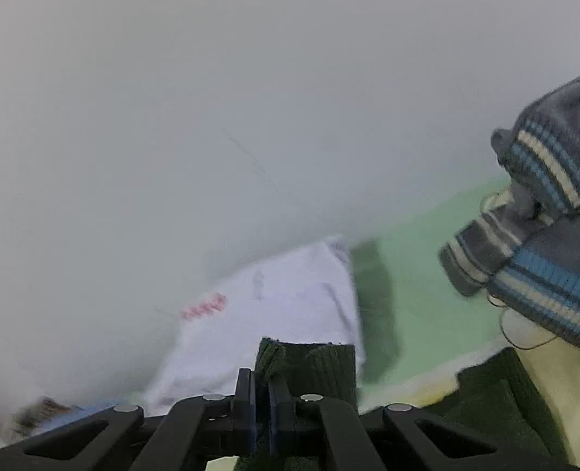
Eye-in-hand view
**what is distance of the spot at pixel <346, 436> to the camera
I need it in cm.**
7.3cm.

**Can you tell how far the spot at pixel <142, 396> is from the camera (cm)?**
68.9cm.

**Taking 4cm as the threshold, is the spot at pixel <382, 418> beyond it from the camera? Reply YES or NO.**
YES.

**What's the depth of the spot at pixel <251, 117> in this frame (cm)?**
47.0cm.

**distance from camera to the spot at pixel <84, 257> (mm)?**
604mm.

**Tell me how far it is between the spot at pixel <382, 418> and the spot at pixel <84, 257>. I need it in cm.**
63.3cm.

